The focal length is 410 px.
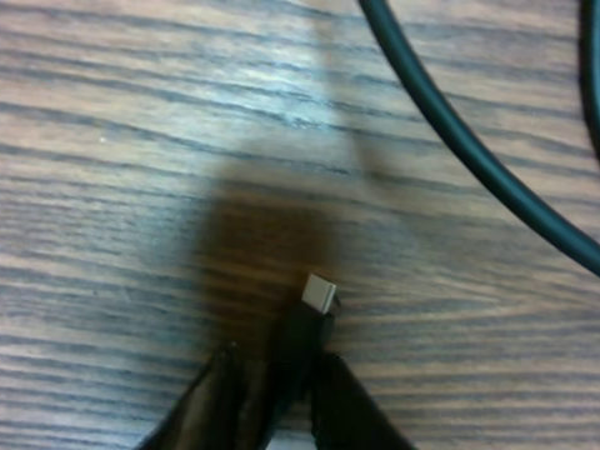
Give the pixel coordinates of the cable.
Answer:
(491,163)

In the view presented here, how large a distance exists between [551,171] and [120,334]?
4.45 inches

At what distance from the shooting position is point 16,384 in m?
0.096

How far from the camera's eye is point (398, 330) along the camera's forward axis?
0.101m

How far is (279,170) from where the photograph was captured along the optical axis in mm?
97

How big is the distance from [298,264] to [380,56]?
53 millimetres

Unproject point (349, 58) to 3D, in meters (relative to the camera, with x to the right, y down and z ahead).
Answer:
(0.012, -0.040, 0.096)

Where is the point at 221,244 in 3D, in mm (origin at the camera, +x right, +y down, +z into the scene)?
(-19, 5, 97)

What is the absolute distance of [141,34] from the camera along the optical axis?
9.3 centimetres

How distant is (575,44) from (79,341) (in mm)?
141

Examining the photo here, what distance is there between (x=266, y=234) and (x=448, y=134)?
4.6 cm

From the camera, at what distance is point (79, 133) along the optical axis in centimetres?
9.3

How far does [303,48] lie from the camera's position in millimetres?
95

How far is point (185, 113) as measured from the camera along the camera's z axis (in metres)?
0.095

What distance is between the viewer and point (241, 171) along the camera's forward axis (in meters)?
0.096
